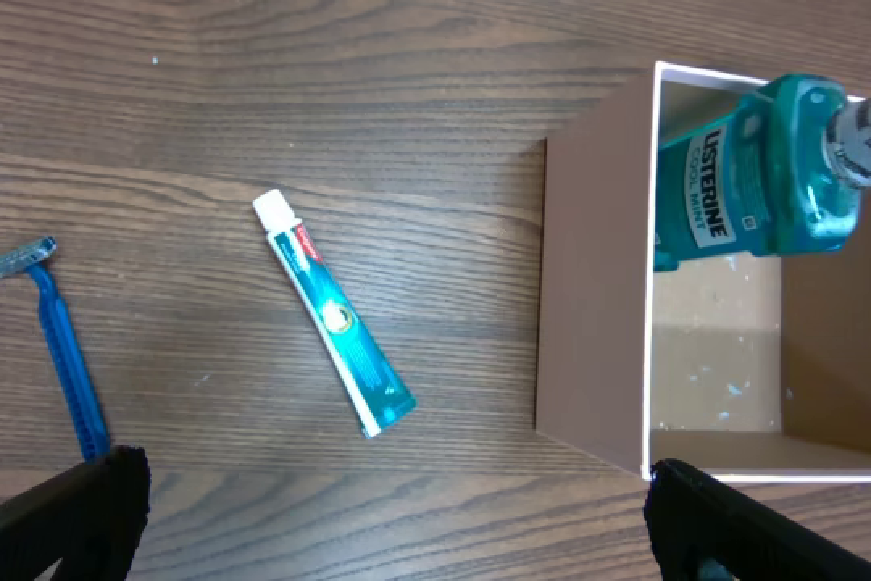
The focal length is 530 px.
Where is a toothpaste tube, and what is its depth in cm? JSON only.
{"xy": [381, 396], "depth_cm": 29.2}
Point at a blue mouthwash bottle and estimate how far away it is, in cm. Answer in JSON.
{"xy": [768, 171], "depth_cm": 21.8}
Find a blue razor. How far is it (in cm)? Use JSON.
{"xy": [26, 259], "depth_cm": 25.0}
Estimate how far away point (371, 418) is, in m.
0.291
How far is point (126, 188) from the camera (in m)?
0.280
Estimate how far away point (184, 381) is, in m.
0.280
